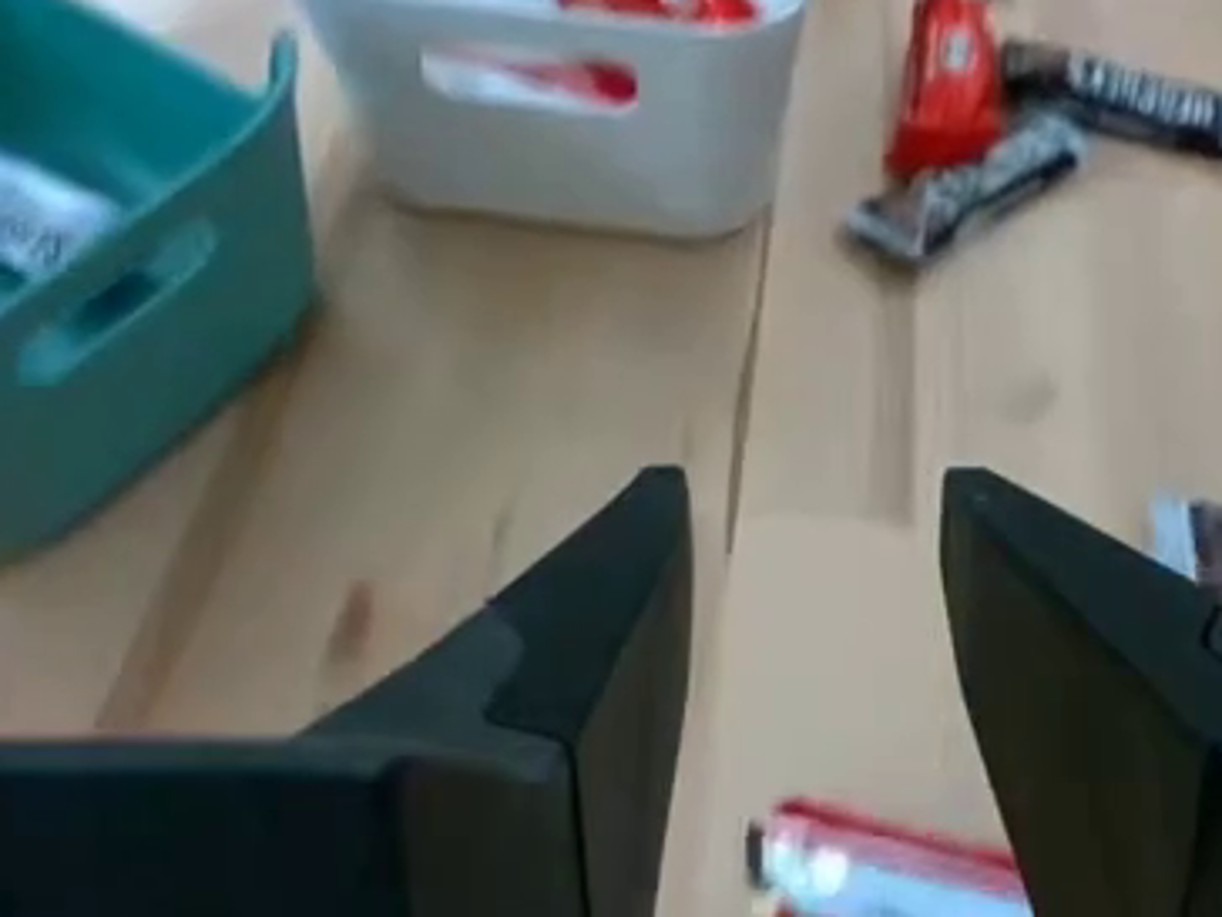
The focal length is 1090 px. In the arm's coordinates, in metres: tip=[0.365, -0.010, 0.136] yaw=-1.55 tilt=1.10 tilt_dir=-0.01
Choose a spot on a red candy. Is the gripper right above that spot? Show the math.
Red candy: pixel (881, 861)
Spot straight below the gripper: (747, 904)
Gap right in the picture ≈ 0.026 m
Gap up in the picture ≈ 0.005 m
Picture right, in the arm's axes = (cos(yaw), sin(yaw)) = (cos(-1.55), sin(-1.55)) = (0.021, -1.000)
Picture up, in the arm's axes = (-sin(yaw), cos(yaw)) = (1.000, 0.021)
Move = gap right * picture right + gap up * picture up = 0.026 * (0.021, -1.000) + 0.005 * (1.000, 0.021) = (0.006, -0.026) m
Goal = tip + move = (0.365, -0.010) + (0.006, -0.026) = (0.371, -0.036) m
Length of the move = sqrt(0.006^2 + (-0.026)^2) = 0.027 m
Lined up (within 0.02 m)? 0.027 >= 0.02, so no
